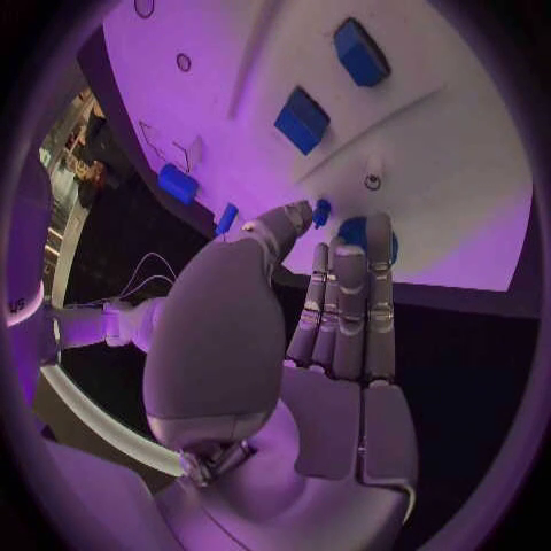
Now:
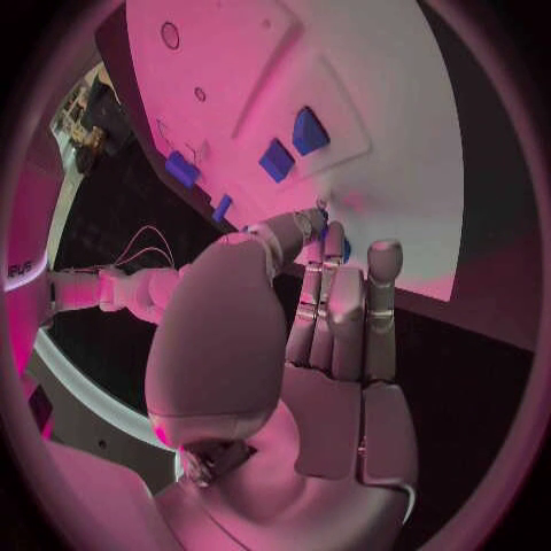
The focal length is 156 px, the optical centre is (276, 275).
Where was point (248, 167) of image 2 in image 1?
[255, 155]
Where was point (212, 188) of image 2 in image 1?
[214, 200]
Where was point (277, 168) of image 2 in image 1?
[307, 125]
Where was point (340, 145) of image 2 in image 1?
[404, 79]
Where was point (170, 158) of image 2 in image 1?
[163, 173]
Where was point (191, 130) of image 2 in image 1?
[178, 124]
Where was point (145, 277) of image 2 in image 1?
[149, 307]
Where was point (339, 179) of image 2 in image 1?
[395, 142]
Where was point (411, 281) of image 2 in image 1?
[467, 275]
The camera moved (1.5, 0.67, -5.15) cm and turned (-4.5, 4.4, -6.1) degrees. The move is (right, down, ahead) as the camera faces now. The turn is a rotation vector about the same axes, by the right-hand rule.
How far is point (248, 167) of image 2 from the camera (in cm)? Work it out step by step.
Same point in image 1: (255, 155)
Lens distortion: too large to triangulate
Depth ~ 16.0 cm
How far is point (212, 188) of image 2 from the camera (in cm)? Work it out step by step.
Same point in image 1: (214, 200)
Lens distortion: too large to triangulate
Depth ~ 27.2 cm
